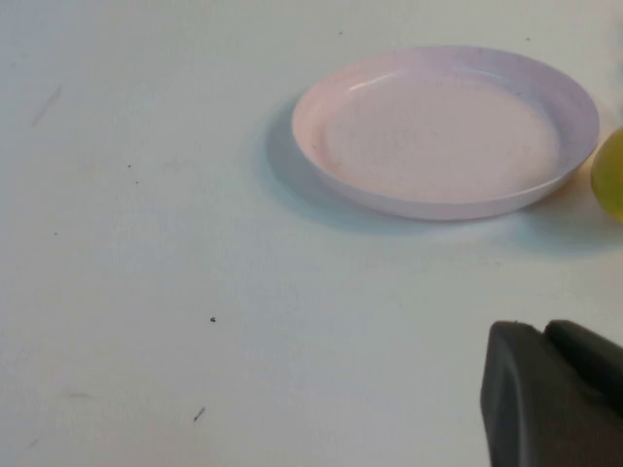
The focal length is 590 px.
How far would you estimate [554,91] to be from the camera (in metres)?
0.393

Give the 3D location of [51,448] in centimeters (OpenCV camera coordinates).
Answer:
(-10.6, 8.3, 24.6)

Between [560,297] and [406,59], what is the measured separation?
0.231 metres

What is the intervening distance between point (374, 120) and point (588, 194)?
14.5 cm

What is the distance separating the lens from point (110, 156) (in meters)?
0.407

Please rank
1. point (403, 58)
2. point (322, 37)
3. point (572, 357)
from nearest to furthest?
point (572, 357), point (403, 58), point (322, 37)

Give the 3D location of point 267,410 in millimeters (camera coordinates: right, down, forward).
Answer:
(-17, 69, 250)

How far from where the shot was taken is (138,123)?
436 mm

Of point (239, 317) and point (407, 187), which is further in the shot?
point (407, 187)

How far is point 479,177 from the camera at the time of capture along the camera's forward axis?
351 millimetres

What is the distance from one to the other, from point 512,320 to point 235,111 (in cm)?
25.9

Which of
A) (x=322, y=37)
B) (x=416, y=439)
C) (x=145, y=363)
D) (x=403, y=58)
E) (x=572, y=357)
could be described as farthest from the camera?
(x=322, y=37)

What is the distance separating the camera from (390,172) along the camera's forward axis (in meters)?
0.362

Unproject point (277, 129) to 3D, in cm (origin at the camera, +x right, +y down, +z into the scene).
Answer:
(-2.1, -8.2, 41.4)

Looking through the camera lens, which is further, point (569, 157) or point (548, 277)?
point (569, 157)

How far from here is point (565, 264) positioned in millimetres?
297

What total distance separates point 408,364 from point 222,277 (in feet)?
0.354

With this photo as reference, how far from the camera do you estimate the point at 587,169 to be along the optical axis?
1.148 ft

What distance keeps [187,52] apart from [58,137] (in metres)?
0.149

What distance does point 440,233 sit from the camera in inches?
12.65

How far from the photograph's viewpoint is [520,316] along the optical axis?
27.5 cm

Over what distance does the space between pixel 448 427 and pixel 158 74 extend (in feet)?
1.249

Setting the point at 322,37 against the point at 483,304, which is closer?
the point at 483,304
